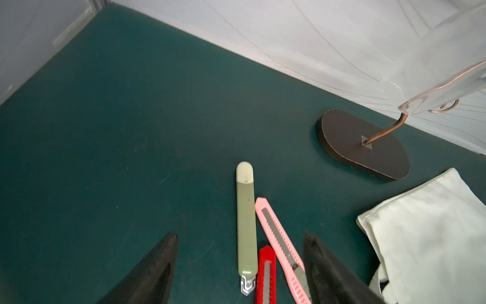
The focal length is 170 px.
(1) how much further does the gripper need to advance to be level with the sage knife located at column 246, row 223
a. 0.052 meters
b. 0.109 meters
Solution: b. 0.109 meters
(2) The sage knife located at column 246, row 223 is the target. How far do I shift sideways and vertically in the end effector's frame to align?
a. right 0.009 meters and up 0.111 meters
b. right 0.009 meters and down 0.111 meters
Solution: b. right 0.009 meters and down 0.111 meters
